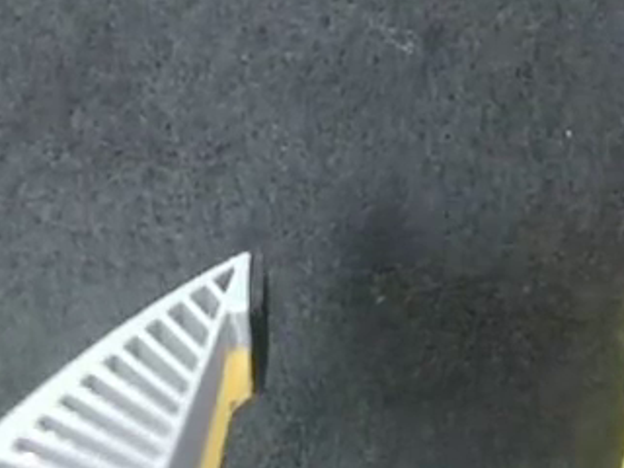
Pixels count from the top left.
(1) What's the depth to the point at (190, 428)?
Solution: 9.6 cm
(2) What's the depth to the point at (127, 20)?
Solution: 14.3 cm
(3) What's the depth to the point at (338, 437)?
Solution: 14.9 cm
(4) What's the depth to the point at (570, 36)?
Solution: 14.1 cm
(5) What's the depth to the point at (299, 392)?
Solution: 14.9 cm
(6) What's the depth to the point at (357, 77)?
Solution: 14.3 cm
